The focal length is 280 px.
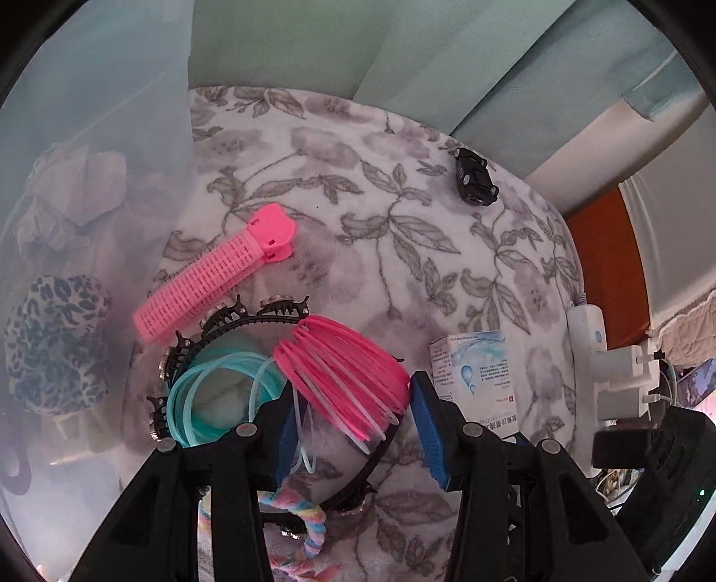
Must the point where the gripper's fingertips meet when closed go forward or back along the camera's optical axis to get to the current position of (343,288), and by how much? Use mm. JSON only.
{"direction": "forward", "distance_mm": 38}

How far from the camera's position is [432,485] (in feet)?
0.469

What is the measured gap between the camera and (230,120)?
190 mm

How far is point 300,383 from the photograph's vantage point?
0.338 ft

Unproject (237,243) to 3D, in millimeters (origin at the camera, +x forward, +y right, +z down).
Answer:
(136, -64, -35)

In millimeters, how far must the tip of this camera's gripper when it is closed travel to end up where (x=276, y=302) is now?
58

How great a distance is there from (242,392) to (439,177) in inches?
9.40

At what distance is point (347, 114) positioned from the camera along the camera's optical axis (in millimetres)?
217

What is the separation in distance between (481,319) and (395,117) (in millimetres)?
209

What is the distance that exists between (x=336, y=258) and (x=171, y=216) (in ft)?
0.381

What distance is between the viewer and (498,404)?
14.2cm

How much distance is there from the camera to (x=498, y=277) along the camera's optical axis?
0.686 ft

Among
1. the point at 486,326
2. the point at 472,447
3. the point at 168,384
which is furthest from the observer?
the point at 486,326

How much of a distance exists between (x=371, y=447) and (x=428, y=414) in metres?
0.071

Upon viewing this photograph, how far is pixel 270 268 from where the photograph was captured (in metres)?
0.160

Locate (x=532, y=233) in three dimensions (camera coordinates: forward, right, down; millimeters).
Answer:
(249, 195, -82)

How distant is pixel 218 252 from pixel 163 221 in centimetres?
5.4

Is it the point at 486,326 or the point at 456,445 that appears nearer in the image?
the point at 456,445

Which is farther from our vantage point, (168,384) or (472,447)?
(168,384)

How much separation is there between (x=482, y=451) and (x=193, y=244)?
18.4 cm

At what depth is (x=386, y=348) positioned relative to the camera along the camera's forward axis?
164 millimetres

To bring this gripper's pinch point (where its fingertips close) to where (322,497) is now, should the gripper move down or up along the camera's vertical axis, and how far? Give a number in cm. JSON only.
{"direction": "down", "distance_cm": 7.2}

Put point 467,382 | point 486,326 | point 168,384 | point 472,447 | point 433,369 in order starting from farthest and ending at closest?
point 486,326
point 433,369
point 467,382
point 168,384
point 472,447

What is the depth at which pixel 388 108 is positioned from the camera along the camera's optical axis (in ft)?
0.717

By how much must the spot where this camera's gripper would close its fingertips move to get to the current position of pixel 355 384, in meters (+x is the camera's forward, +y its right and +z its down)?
(-0.026, 0.000, -0.005)

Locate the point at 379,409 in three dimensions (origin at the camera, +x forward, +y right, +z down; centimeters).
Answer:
(10.5, 1.0, 4.1)

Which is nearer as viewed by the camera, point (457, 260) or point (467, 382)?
point (467, 382)
